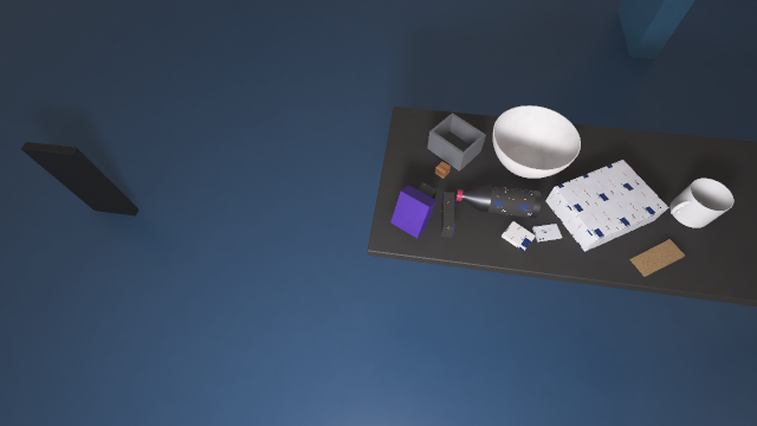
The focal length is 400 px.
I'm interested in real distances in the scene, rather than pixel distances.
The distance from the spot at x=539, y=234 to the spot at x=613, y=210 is 18.0 cm.
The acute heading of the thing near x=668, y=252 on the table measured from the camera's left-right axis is 24°.
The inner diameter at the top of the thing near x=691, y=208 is 9.4 cm.
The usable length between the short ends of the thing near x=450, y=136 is 10.5 cm.
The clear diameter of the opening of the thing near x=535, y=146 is 21.7 cm.
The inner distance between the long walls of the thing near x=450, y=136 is 8.3 cm.
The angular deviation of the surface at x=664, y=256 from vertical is 80°.
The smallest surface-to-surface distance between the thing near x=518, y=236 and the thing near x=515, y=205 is 1.4 cm.
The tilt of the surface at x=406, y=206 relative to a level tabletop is 65°.
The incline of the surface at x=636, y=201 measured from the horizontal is 0°.
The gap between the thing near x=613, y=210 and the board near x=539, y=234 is 2.1 cm.
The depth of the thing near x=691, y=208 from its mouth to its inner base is 8.0 cm.
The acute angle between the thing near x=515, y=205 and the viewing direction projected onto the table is 79°.
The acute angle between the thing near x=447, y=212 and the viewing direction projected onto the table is 7°.
